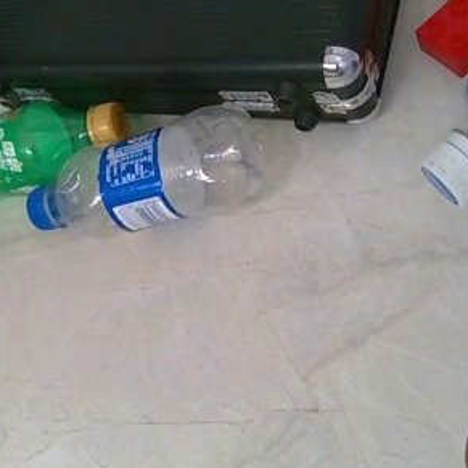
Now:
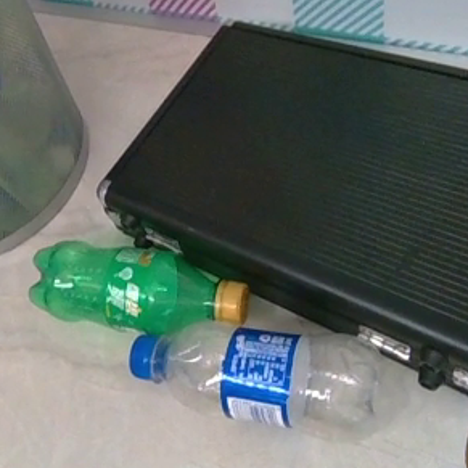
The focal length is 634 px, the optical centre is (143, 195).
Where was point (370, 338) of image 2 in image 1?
[235, 101]
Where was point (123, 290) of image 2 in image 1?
[0, 151]
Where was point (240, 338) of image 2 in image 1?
[110, 149]
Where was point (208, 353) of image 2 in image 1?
[84, 174]
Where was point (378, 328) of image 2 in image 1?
[234, 87]
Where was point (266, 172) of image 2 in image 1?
out of view
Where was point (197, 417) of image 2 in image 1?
[111, 246]
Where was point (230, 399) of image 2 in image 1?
[116, 209]
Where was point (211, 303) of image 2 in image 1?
[86, 132]
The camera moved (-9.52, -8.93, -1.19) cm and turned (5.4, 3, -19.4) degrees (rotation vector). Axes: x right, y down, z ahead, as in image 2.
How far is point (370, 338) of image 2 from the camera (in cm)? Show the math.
In image 1: (235, 101)
Lens distortion: small
With the camera's turn undone = (235, 101) rotated by (-5.4, -3, 19.4) degrees = (217, 190)
Disparity in x = 217 - 370 = -153 px
Pixels from centre = 217 - 143 = 74 px
Depth = (focal length × move right - pixels from centre × move ahead) / disparity = (634 × (-9.52) - 74 × (-1.19)) / (-153) = (-6035.68 - (-88.06)) / (-153) = -5947.62 / (-153) = 38.9 cm
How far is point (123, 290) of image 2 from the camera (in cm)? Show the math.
In image 1: (0, 151)
Lens distortion: small
With the camera's turn undone = (0, 151) rotated by (-5.4, -3, 19.4) degrees = (-21, 159)
Disparity in x = -21 - 123 = -144 px
Pixels from centre = -21 - 143 = -164 px
Depth = (focal length × move right - pixels from centre × move ahead) / disparity = (634 × (-9.52) - (-164) × (-1.19)) / (-144) = (-6035.68 - 195.16) / (-144) = -6230.84 / (-144) = 43.3 cm
